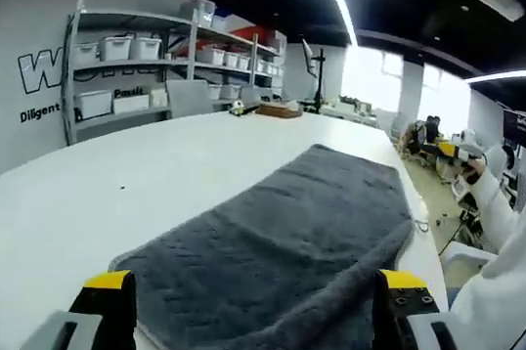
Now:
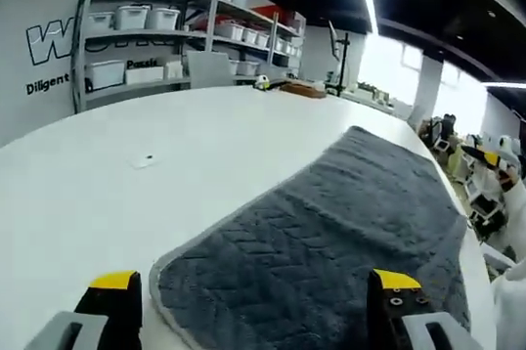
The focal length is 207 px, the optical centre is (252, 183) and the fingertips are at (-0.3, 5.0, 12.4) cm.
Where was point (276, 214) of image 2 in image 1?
[203, 229]
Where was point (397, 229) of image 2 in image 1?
[319, 239]
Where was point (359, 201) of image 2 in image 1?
[286, 216]
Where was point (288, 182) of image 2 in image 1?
[225, 203]
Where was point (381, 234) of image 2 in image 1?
[296, 243]
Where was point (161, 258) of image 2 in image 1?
[111, 263]
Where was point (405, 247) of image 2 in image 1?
[320, 255]
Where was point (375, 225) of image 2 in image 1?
[296, 236]
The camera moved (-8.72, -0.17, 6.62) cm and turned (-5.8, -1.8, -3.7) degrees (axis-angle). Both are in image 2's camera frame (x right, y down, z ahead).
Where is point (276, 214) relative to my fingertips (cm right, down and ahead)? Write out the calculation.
In image 1: (203, 229)
Lens distortion: small
Corrected for the turn = (203, 229) rotated by (5.8, 1.8, 3.7) degrees = (208, 204)
Disparity in x = 208 − 276 = -68 px
Pixels from centre = 208 − 252 = -44 px
Depth = (focal length × move right − pixels from centre × move ahead) / disparity = (207 × (-8.72) − (-44) × 6.62) / (-68) = (-1805.04 − (-291.28)) / (-68) = -1513.76 / (-68) = 22.3 cm
Right of the camera = (x − centre x) × depth / focal length = (276 − 252) × 22.3 / 207 = 2.6 cm
Down from the camera = (y − centre y) × depth / focal length = (214 − 183) × 22.3 / 207 = 3.3 cm
Offset = (right, down, depth) − fingertips = (2.6, 3.3, 22.3) − (-0.3, 5.0, 12.4) = (2.9, -1.7, 9.9) cm
Between the fingers? no
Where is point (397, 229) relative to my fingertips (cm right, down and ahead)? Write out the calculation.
In image 1: (319, 239)
Lens distortion: too large to triangulate
Depth by eye ≈ 21.3 cm
Right of the camera ≈ 18.5 cm
Down from the camera ≈ 5.9 cm
Offset = (right, down, depth) − fingertips = (18.5, 5.9, 21.3) − (-0.3, 5.0, 12.4) = (18.8, 0.9, 8.9) cm
Between the fingers? no
